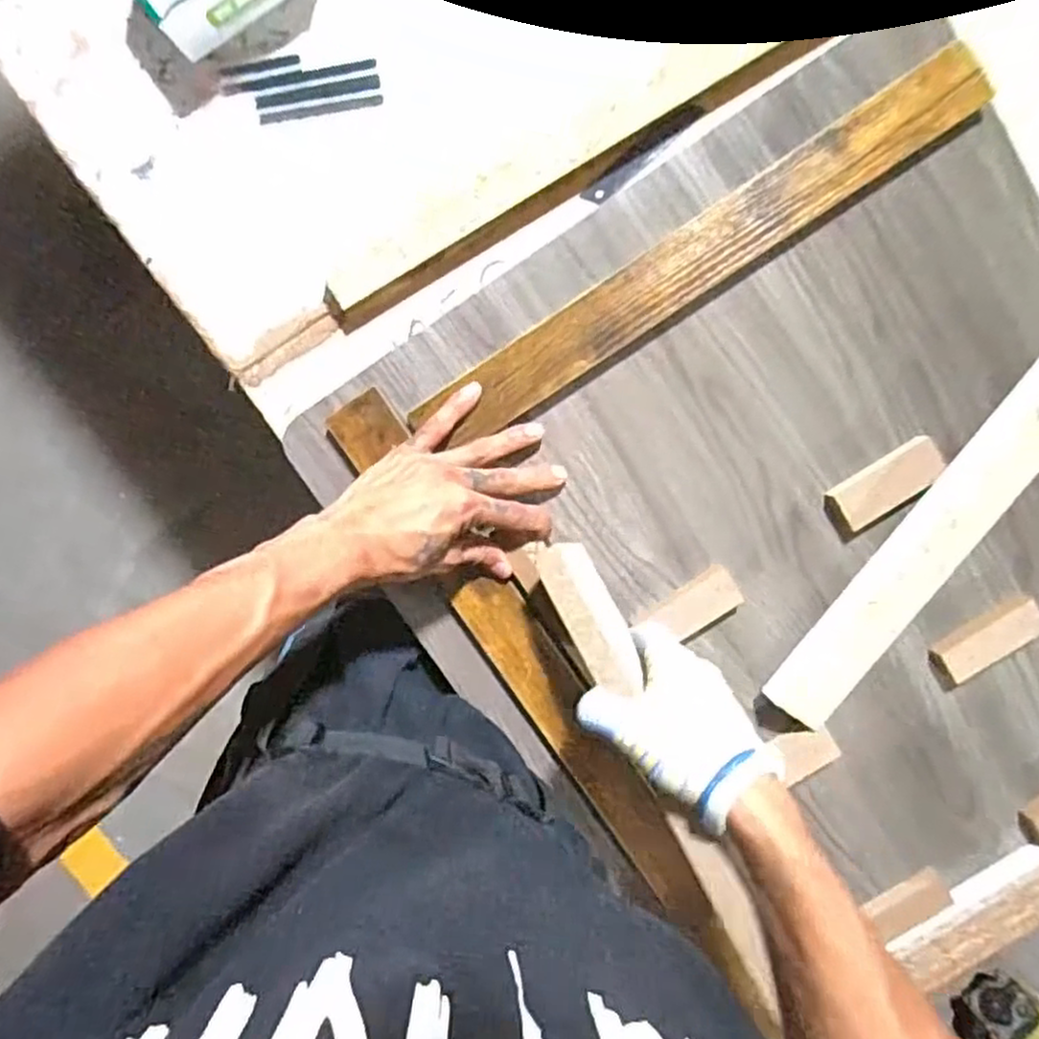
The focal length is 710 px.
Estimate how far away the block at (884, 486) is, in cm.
52.4
